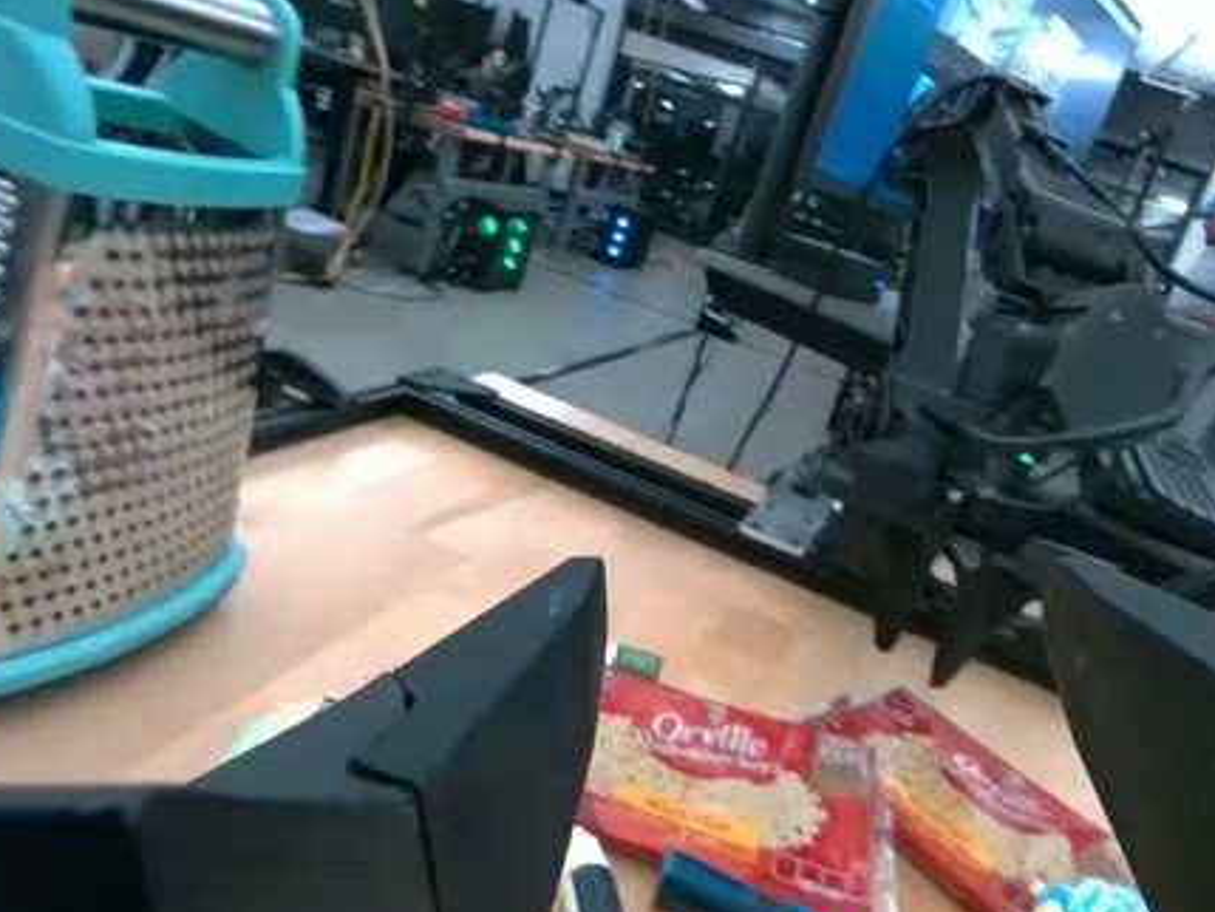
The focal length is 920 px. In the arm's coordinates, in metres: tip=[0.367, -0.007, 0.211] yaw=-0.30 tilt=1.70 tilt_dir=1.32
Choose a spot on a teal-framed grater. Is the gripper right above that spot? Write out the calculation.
Teal-framed grater: pixel (46, 307)
Where the gripper would land: below the picture
Offset right in the picture ≈ -0.219 m
Offset up in the picture ≈ 0.175 m
Picture right, in the arm's axes = (cos(yaw), sin(yaw)) = (cos(-0.30), sin(-0.30)) = (0.955, -0.296)
Picture up, in the arm's axes = (-sin(yaw), cos(yaw)) = (0.296, 0.955)
Move = offset right * picture right + offset up * picture up = -0.219 * (0.955, -0.296) + 0.175 * (0.296, 0.955) = (-0.157, 0.232) m
Target = tip + move = (0.367, -0.007) + (-0.157, 0.232) = (0.210, 0.225) m
Length of the move = sqrt((-0.157)^2 + 0.232^2) = 0.280 m
Lined up (within 0.02 m)? 0.280 >= 0.02, so no
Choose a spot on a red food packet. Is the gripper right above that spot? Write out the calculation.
Red food packet: pixel (992, 834)
Where the gripper would land: below the picture
Offset right in the picture ≈ 0.174 m
Offset up in the picture ≈ 0.269 m
Picture right, in the arm's axes = (cos(yaw), sin(yaw)) = (cos(-0.30), sin(-0.30)) = (0.955, -0.296)
Picture up, in the arm's axes = (-sin(yaw), cos(yaw)) = (0.296, 0.955)
Move = offset right * picture right + offset up * picture up = 0.174 * (0.955, -0.296) + 0.269 * (0.296, 0.955) = (0.246, 0.205) m
Target = tip + move = (0.367, -0.007) + (0.246, 0.205) = (0.613, 0.198) m
Length of the move = sqrt(0.246^2 + 0.205^2) = 0.320 m
Lined up (within 0.02 m)? 0.320 >= 0.02, so no
